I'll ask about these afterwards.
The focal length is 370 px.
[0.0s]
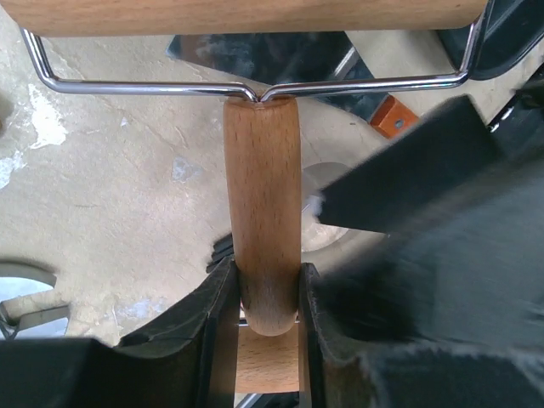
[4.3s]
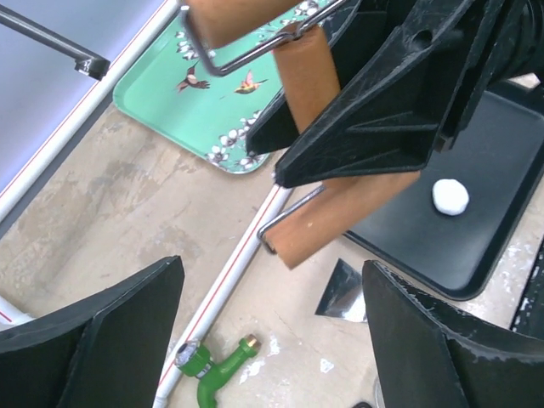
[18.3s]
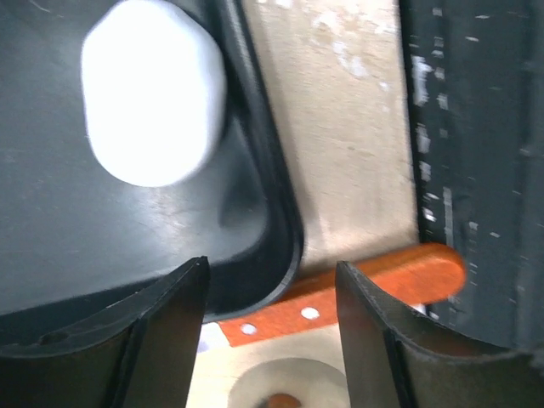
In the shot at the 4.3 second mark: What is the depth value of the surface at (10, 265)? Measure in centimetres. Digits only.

56.7

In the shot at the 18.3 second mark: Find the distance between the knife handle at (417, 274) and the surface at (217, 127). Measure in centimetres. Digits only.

10.3

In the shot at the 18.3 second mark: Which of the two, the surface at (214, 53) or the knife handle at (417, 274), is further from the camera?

knife handle at (417, 274)

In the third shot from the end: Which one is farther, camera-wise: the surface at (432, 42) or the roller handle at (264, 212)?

surface at (432, 42)

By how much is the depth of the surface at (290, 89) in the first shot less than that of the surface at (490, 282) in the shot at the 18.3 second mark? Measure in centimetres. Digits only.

7.0

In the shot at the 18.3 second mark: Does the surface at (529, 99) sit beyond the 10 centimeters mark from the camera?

yes

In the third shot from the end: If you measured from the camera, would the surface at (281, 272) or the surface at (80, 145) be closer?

surface at (281, 272)

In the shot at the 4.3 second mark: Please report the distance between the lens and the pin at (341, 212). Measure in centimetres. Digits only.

21.5

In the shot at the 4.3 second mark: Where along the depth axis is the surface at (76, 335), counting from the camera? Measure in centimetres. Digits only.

7.8

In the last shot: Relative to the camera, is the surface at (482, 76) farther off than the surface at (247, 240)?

no

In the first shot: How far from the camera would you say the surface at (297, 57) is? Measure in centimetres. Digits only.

20.2

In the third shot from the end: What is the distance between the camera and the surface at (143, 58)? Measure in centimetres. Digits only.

17.9

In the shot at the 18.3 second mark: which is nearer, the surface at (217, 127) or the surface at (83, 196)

surface at (217, 127)

